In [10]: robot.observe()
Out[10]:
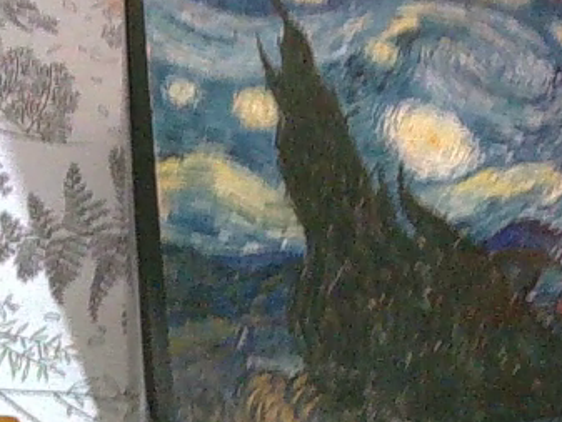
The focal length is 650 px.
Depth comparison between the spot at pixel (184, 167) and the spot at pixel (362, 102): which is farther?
The spot at pixel (362, 102) sits farther back.
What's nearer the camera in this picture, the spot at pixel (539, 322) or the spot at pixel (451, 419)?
That's the spot at pixel (451, 419).
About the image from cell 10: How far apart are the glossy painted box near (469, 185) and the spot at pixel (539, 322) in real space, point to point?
Straight line: 4.5cm.
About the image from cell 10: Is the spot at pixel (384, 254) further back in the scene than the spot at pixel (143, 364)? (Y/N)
Y
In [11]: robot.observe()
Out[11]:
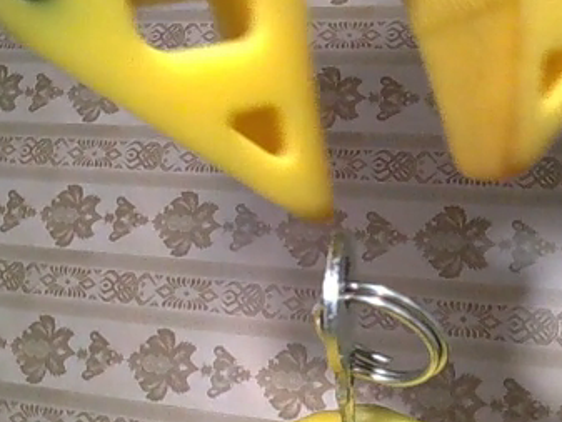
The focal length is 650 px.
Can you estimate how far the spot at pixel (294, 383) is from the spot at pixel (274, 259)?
I'd say 11.9cm.
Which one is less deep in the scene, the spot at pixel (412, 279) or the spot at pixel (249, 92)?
I'd say the spot at pixel (249, 92).
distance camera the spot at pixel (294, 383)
60.6cm from the camera.
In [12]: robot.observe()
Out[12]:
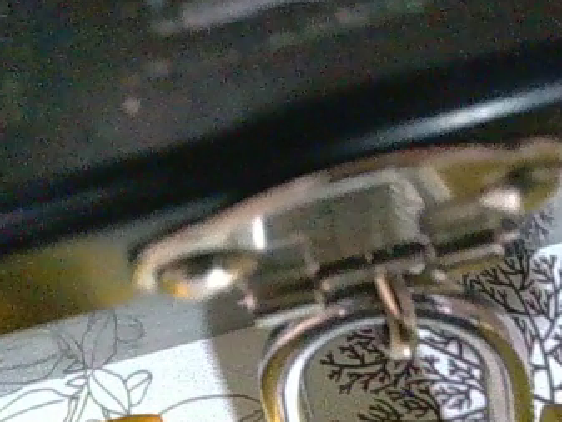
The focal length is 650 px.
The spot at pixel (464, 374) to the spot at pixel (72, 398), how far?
Close to 6.5cm.
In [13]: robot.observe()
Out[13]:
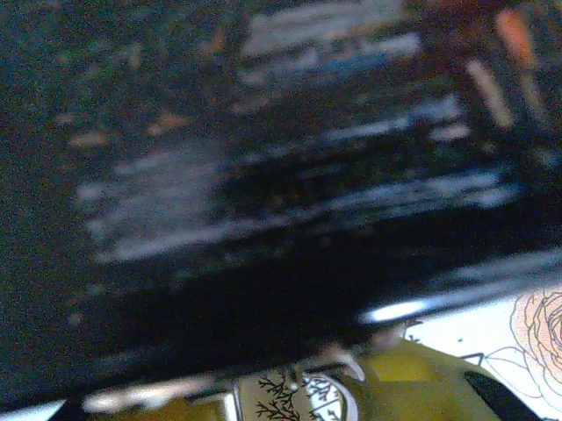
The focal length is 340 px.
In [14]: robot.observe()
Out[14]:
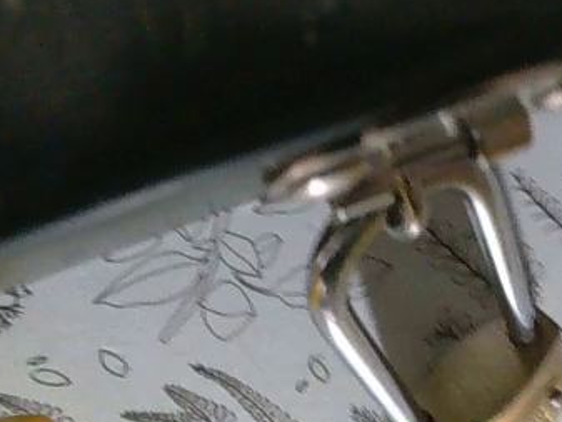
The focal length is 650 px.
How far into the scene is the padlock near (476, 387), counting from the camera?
Maybe 11.1cm.
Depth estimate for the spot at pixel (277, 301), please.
Depth: 11.4cm.
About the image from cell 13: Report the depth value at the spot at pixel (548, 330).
I'd estimate 9.4cm.
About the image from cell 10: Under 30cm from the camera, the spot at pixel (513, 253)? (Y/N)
Y
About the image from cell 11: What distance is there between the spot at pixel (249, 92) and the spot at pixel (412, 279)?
Just about 55.2cm.
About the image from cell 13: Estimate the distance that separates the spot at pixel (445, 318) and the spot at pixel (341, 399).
Approximately 3.7cm.
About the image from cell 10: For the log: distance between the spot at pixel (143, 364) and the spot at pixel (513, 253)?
It comes to 10.3cm.
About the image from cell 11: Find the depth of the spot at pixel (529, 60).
6.4cm, roughly.
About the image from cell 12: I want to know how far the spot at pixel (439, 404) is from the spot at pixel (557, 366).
Approximately 2.0cm.
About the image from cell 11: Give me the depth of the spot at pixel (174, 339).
65.1cm, roughly.
